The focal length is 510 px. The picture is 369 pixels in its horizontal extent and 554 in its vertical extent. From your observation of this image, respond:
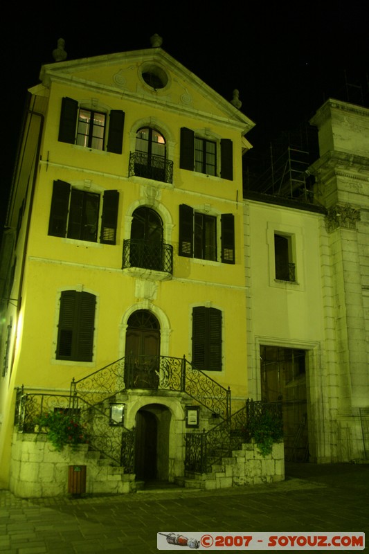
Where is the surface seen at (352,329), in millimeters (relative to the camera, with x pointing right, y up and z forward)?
(6307, -1986, 19125)

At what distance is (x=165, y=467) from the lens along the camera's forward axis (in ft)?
46.6

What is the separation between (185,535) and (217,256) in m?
11.1

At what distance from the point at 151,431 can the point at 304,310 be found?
7.67 meters

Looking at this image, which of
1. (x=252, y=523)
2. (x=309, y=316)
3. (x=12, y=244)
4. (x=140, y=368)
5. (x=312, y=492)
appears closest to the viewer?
(x=252, y=523)

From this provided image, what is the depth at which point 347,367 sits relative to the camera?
18.7m

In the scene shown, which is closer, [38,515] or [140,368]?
[38,515]

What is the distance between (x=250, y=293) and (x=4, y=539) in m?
12.5

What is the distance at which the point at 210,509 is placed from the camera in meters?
10.1

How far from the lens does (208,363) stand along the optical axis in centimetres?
1644

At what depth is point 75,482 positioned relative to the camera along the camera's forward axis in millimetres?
11484

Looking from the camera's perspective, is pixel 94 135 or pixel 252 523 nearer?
pixel 252 523

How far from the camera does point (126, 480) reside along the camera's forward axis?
12.2 metres

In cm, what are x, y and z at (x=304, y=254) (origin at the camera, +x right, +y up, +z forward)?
(472, 89, 2011)

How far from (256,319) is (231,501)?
8.25m

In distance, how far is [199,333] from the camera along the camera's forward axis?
54.6ft

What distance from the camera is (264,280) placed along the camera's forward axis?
62.5 ft

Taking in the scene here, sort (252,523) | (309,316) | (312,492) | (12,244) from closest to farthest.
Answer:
(252,523) < (312,492) < (309,316) < (12,244)

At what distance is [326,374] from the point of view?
754 inches

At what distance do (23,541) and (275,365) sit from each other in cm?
1866

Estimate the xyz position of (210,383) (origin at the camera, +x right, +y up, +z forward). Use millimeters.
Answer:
(828, -3368, 16062)

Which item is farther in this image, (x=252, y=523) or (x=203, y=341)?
(x=203, y=341)

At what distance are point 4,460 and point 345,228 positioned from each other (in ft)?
48.6
